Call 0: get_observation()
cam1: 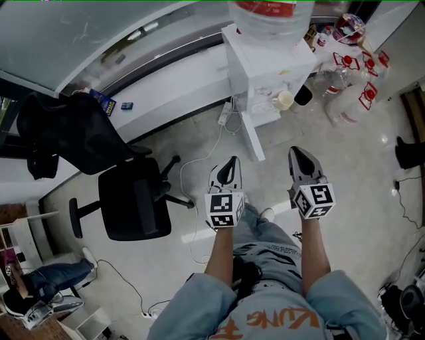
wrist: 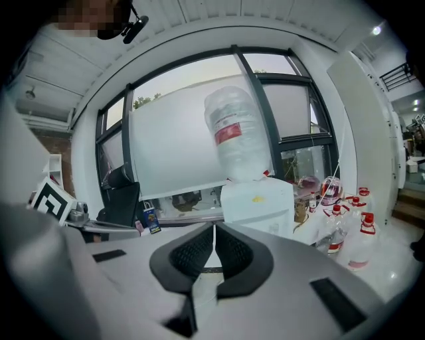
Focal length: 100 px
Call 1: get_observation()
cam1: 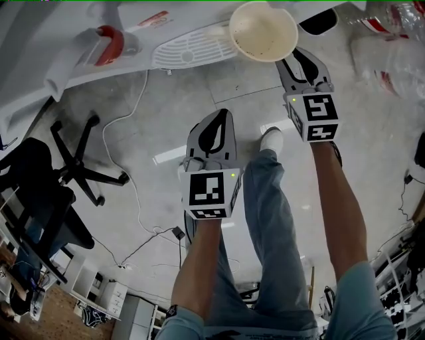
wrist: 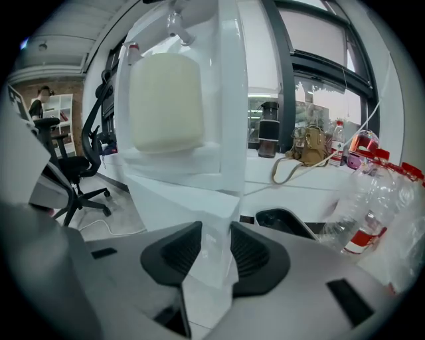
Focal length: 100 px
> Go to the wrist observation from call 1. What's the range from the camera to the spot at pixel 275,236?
0.063 m
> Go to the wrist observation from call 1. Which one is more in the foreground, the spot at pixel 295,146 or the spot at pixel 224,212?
the spot at pixel 224,212
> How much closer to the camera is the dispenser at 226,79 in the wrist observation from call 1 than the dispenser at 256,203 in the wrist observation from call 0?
0.273 m
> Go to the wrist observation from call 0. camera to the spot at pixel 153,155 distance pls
1.107 m
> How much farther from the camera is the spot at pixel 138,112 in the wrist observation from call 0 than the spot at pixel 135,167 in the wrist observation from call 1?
0.925 m
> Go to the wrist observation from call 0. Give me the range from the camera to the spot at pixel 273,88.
0.907 m
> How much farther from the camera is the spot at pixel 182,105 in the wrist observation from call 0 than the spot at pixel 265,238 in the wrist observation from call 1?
0.949 m
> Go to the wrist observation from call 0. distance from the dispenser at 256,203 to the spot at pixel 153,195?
1.246 m
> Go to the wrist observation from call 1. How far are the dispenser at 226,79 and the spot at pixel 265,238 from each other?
0.152 m
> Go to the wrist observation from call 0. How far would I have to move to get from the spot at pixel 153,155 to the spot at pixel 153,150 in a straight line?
0.066 m
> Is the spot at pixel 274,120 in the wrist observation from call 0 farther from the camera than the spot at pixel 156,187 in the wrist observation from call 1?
yes
